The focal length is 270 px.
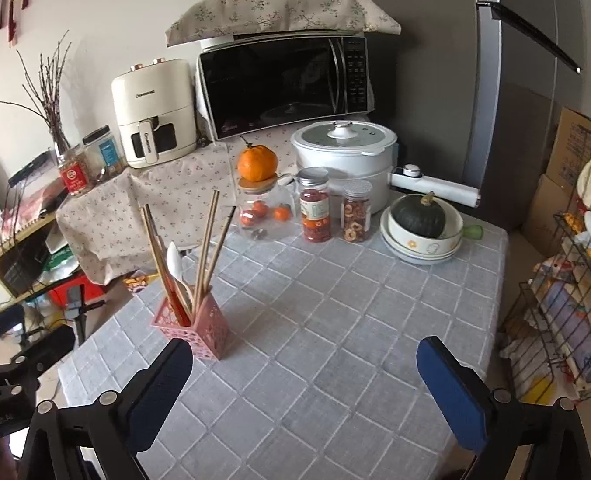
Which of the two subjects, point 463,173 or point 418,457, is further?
point 463,173

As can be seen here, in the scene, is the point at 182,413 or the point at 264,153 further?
the point at 264,153

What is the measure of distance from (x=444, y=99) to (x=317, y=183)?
1.663 ft

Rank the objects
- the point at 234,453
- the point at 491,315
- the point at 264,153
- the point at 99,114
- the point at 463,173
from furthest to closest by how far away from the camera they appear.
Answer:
1. the point at 99,114
2. the point at 463,173
3. the point at 264,153
4. the point at 491,315
5. the point at 234,453

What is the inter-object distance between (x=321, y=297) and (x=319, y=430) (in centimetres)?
22.2

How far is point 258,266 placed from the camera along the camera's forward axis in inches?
20.56

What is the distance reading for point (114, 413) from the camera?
0.055 meters

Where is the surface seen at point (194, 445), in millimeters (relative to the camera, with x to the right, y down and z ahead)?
(-142, 273, 267)

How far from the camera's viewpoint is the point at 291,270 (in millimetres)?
505

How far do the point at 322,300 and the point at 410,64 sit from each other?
76.8 cm

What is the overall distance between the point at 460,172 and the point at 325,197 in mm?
461

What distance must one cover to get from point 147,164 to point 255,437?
70.2 centimetres

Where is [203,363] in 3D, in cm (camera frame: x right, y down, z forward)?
(-14.5, 18.8, 37.0)

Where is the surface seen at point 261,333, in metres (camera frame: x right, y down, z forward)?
(-0.054, 0.146, 0.405)

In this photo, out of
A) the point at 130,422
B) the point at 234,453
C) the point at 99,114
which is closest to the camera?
the point at 130,422

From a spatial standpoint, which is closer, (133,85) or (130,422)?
(130,422)

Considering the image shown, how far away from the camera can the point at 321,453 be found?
25.2cm

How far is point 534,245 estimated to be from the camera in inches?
31.20

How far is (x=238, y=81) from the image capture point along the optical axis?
0.569 metres

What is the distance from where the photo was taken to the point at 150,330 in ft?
1.385

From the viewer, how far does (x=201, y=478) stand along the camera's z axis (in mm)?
228

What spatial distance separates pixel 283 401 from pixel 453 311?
31.0 centimetres

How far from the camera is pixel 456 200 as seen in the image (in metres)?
0.494
